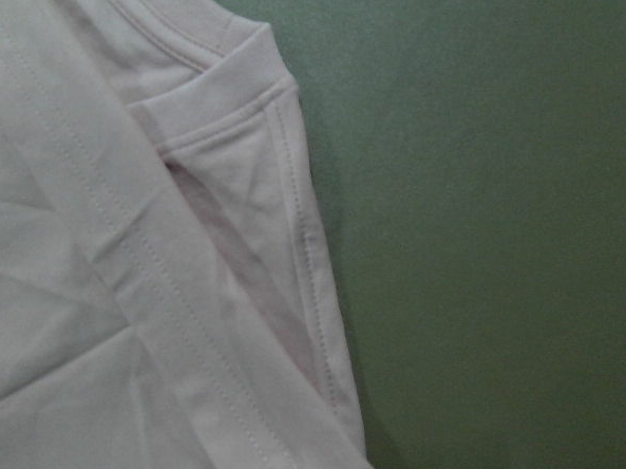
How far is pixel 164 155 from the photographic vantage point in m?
0.160

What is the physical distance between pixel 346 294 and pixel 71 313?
9.0cm

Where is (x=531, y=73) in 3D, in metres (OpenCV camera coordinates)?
(0.073, -0.054, 0.163)

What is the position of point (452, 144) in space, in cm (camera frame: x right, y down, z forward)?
(4.6, -3.0, 16.1)

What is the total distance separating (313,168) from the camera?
16.2cm

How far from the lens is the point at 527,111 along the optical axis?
0.530 ft

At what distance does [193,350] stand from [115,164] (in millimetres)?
65

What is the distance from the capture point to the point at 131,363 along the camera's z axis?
156 millimetres

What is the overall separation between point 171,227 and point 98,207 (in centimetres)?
2.5

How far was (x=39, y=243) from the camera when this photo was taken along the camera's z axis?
0.160m

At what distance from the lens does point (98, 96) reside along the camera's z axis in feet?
0.518

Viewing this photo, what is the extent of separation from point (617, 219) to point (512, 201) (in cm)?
3.4

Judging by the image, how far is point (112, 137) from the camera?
6.18 inches

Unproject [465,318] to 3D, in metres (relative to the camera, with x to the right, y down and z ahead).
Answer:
(0.049, 0.027, 0.156)

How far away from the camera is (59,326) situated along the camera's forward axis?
0.517 feet

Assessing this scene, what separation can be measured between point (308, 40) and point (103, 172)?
0.081m

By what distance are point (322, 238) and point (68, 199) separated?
0.084 meters

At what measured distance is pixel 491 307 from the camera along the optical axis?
157 millimetres
